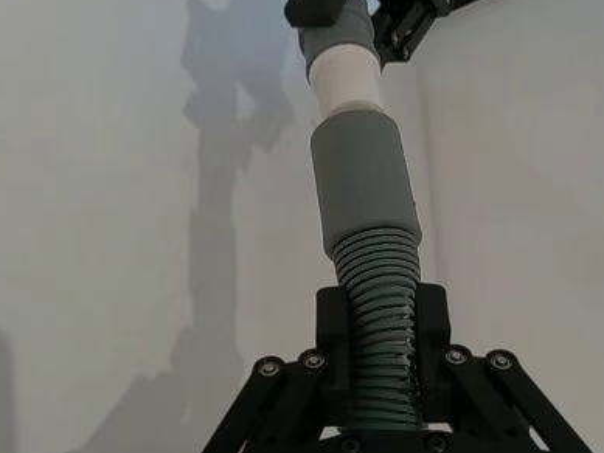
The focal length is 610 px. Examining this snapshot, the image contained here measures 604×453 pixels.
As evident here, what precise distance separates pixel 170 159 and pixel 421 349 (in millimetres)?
195

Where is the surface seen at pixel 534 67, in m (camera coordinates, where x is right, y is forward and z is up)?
(0.261, 0.663, 0.179)

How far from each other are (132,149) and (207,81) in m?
0.08

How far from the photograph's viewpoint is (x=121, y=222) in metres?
0.27

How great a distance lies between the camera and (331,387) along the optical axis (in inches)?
5.80

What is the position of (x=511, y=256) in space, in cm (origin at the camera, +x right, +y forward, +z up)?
(20.5, 58.3, -3.0)

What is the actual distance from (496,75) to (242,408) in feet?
2.08

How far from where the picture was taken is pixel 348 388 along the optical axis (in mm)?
148

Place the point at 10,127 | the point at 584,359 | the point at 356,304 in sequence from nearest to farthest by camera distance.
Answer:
the point at 356,304 → the point at 10,127 → the point at 584,359

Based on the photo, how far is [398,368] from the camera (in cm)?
15.5

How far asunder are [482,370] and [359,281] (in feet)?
0.13

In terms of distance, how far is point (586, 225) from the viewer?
548 millimetres

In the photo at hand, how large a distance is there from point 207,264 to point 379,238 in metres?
0.16

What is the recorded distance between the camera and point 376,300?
163 millimetres

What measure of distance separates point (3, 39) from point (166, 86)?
0.09m

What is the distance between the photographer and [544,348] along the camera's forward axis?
1.710ft

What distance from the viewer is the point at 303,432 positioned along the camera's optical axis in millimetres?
141

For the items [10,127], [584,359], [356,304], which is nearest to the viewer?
[356,304]

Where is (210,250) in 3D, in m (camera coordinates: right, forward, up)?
(-0.046, 0.316, -0.012)

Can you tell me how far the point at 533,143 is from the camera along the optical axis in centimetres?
62.2

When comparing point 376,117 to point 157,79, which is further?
point 157,79

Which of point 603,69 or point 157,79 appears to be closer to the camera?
point 157,79

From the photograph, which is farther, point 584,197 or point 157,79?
point 584,197
